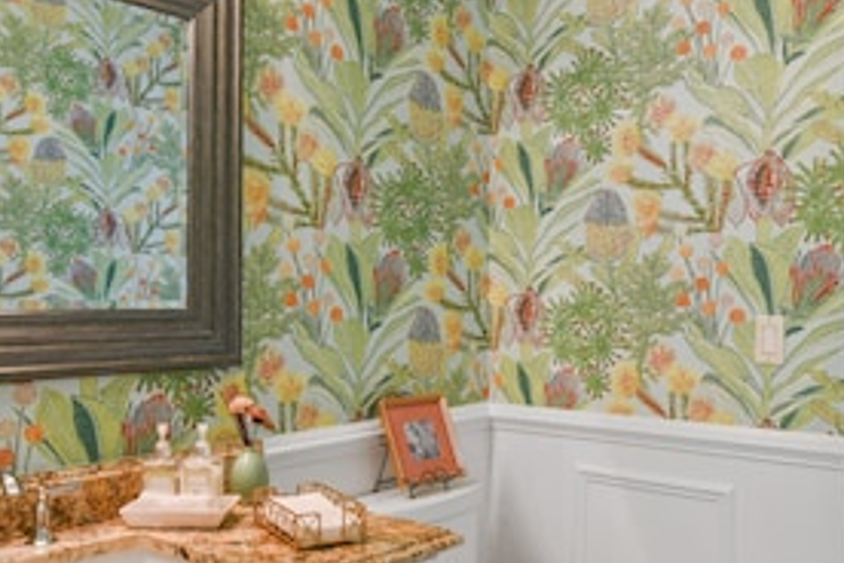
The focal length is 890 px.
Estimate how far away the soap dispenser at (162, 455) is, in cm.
173.2
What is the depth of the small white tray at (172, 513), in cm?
163.8
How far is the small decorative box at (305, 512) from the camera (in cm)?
161.7
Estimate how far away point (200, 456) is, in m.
1.693
